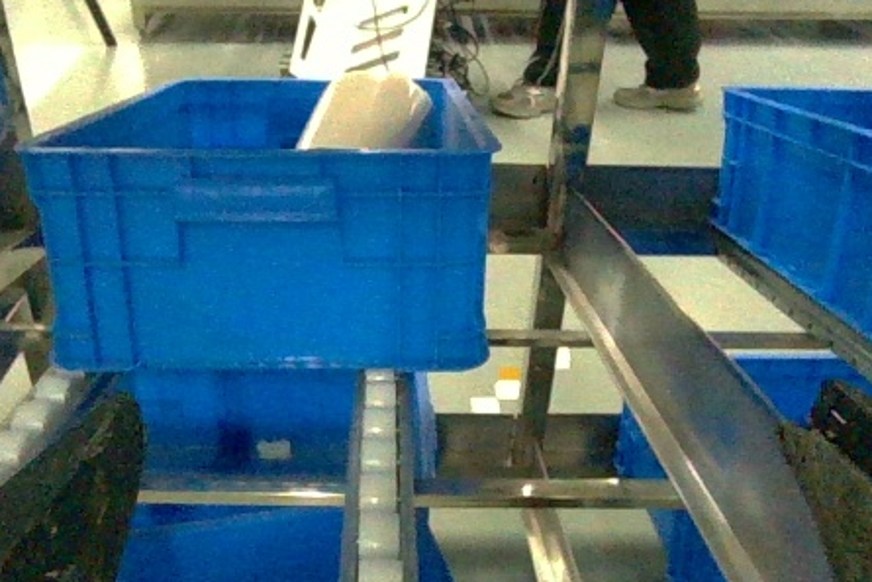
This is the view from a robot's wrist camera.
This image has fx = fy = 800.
How far must I translate sideways so my jaws align with the blue crate at (257, 224)? Tell me briefly.
Looks like 10.5 cm to the left.

How far is it from the fingertips to the white-roller rail at (379, 535)? Answer in a sentence.
The white-roller rail at (379, 535) is 36.0 cm away.

Is the blue crate at (257, 224) still farther away than 70 cm along the line the tool tip is pointing?
No

